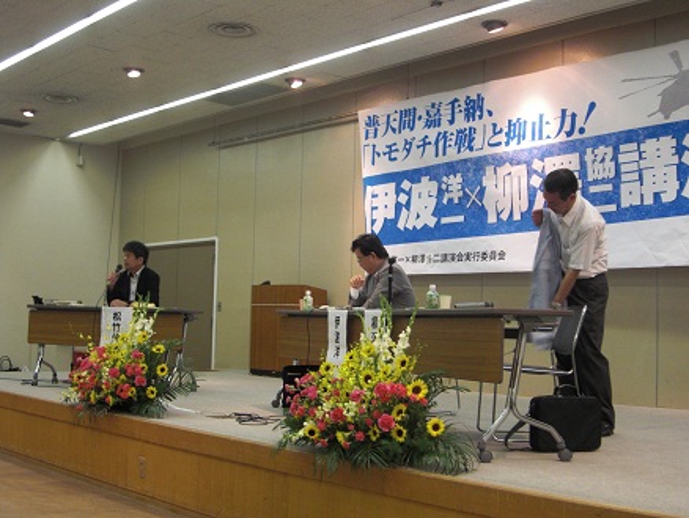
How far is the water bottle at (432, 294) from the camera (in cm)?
510.0
